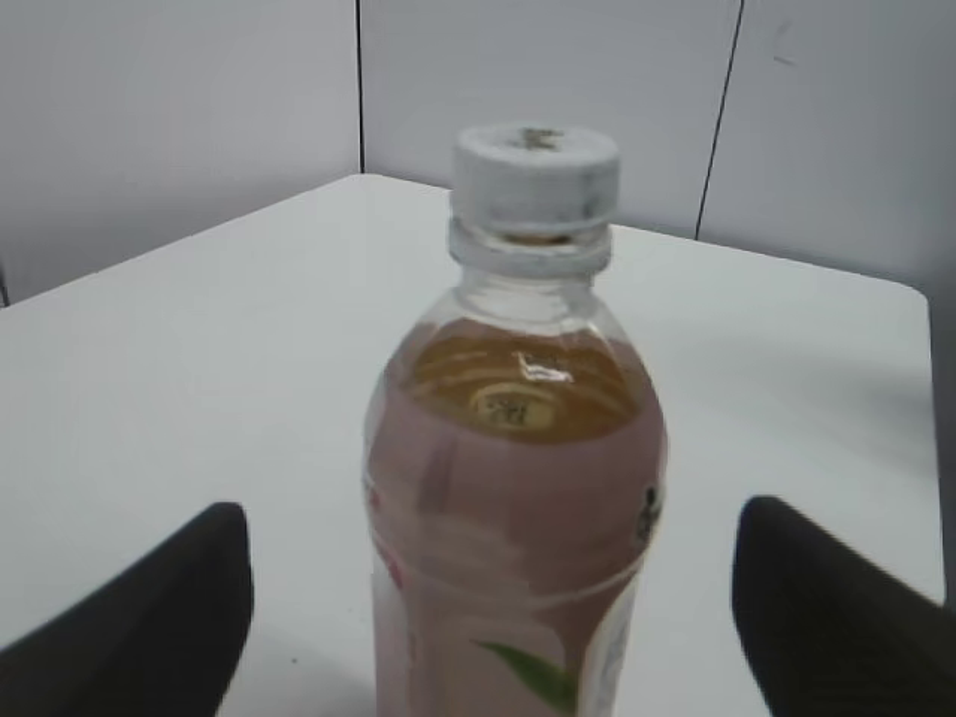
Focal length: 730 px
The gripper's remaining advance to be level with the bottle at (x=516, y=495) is 0.8 centimetres.
